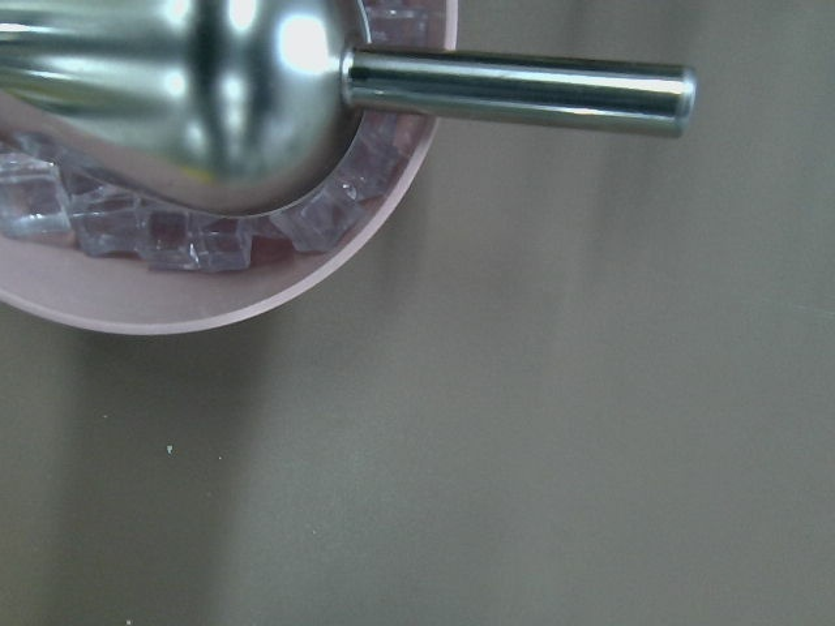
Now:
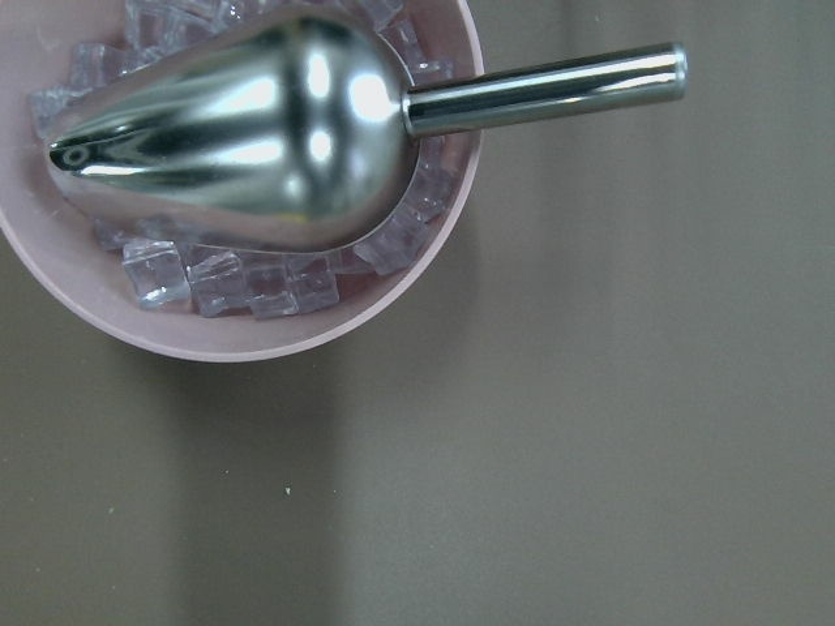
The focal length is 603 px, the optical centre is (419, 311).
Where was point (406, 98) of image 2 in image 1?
[349, 56]
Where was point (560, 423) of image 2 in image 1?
[474, 432]
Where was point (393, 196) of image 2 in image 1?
[319, 170]
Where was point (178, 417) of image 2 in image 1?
[57, 348]
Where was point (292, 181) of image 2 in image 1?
[194, 129]
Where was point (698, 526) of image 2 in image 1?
[590, 559]
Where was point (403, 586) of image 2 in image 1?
[277, 564]
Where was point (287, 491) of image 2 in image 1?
[169, 449]
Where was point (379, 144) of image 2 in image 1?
[308, 104]
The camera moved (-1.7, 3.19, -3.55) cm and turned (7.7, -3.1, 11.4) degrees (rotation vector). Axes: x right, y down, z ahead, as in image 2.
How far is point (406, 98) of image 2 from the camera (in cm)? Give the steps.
Match in image 1: (349, 56)
Lens distortion: small
Corrected for the turn = (349, 56) rotated by (-7.7, 3.1, -11.4) degrees = (345, 162)
Parallax in y = 162 - 98 = 64 px
Pixels from centre = 162 - 311 = -149 px
Depth = (focal length * move down - pixels from centre * move ahead) / parallax = (603 * 3.19 - (-149) * (-3.55)) / 64 = (1923.57 - 528.95) / 64 = 1394.62 / 64 = 21.8 cm
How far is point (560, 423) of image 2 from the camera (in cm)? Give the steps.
Match in image 1: (474, 432)
Lens distortion: small
Corrected for the turn = (474, 432) rotated by (-7.7, 3.1, -11.4) degrees = (542, 503)
Parallax in y = 503 - 423 = 80 px
Pixels from centre = 503 - 311 = 192 px
Depth = (focal length * move down - pixels from centre * move ahead) / parallax = (603 * 3.19 - 192 * (-3.55)) / 80 = (1923.57 - (-681.6)) / 80 = 2605.17 / 80 = 32.6 cm
